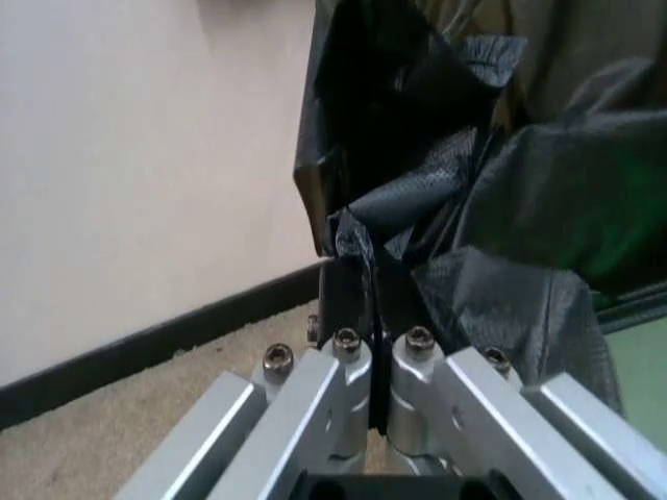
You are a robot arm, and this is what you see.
<question>I'd like the distance from the camera to pixel (x=134, y=439).</question>
<answer>44.3 cm.</answer>
<question>How far into the scene is pixel (x=76, y=464), counting from the camera?</question>
<answer>42.8 cm.</answer>
<question>Is pixel (x=93, y=201) less than 20 cm away from where the picture was taken? Answer yes or no.</question>
<answer>No.</answer>
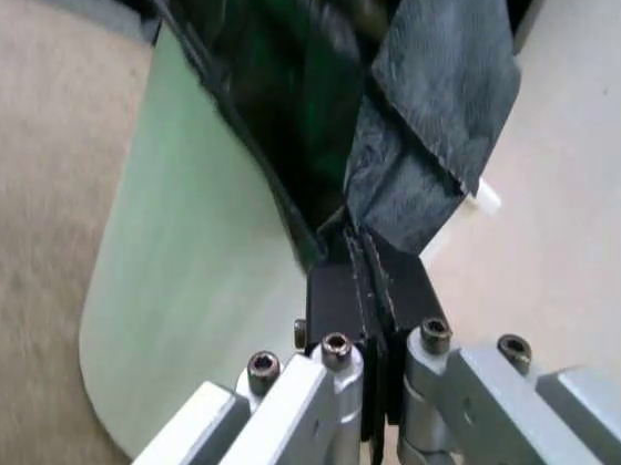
<question>I'd like the distance from the camera to the garbage bag near (x=430, y=121).</question>
<answer>12.9 cm.</answer>
<question>How far into the scene is pixel (x=606, y=59), counting from the camera?</question>
<answer>49.8 cm.</answer>
<question>Is pixel (x=84, y=281) less than 83 cm away from where the picture was taken? Answer yes or no.</question>
<answer>Yes.</answer>
